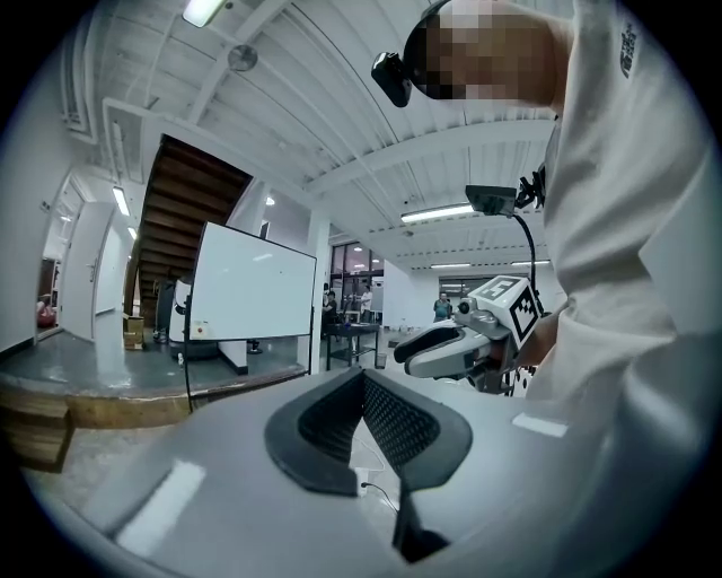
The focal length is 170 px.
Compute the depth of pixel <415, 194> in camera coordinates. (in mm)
about 2392 millimeters
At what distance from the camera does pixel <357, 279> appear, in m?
about 4.725 meters
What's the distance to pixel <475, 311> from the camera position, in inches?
about 8.0 inches
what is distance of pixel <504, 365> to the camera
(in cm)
about 15.3 centimeters
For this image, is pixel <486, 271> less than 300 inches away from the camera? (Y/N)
Y
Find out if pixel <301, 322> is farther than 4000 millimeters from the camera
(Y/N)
N
